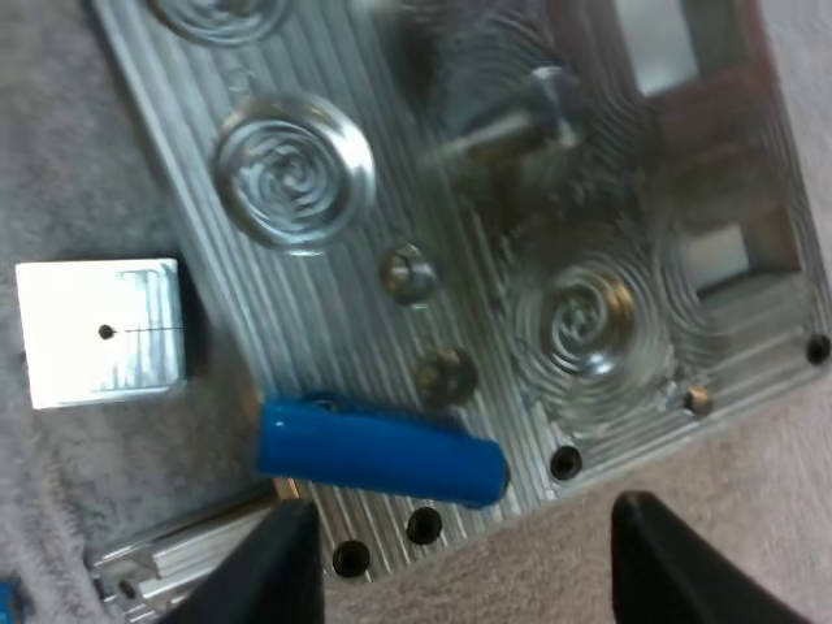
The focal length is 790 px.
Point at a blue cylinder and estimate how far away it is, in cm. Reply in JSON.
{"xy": [310, 442], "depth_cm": 19.7}
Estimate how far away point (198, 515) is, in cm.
25.7
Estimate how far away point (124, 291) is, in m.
0.220
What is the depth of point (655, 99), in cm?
23.5
